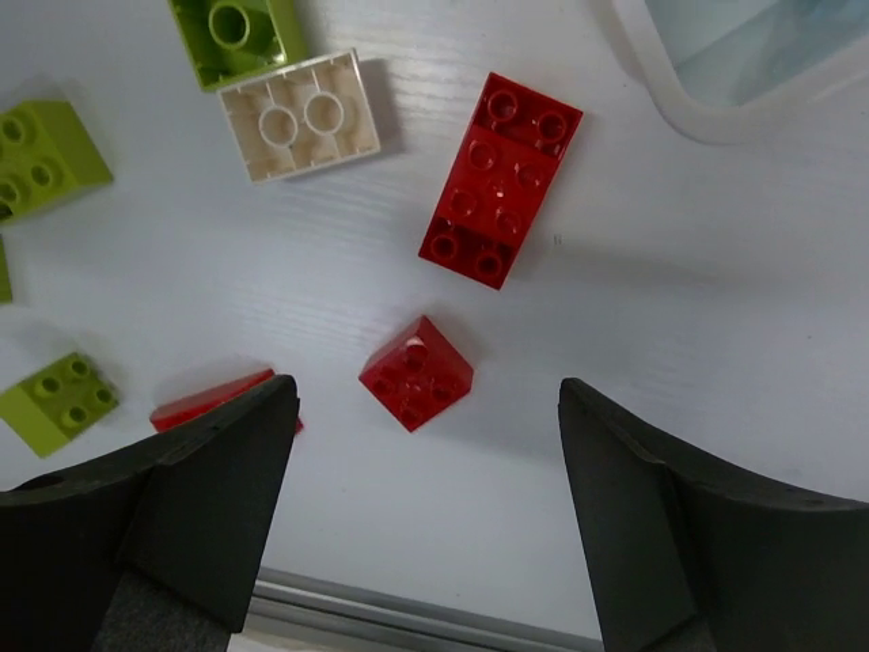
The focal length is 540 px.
In a left-right flipped copy of this picture, which side would the green lego seen at x=56, y=404 be on relative to the red lego seen at x=417, y=374, left or right?
right
From the viewpoint of someone looking back toward the camera, is the red lego seen at x=417, y=374 right of the green lego seen at x=56, y=404?
no
